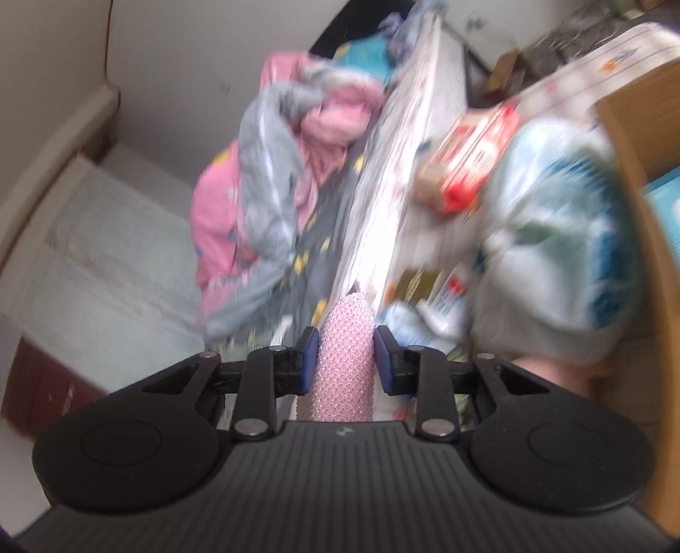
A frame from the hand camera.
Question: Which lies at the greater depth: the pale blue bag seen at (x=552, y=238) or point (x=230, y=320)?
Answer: point (x=230, y=320)

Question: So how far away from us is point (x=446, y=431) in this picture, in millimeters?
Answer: 55

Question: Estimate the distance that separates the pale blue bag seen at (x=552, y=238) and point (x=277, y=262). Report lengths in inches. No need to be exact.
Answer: 36

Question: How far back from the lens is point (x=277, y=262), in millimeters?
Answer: 1016

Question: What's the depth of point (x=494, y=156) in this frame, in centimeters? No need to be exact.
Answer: 42

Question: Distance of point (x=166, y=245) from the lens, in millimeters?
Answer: 2697

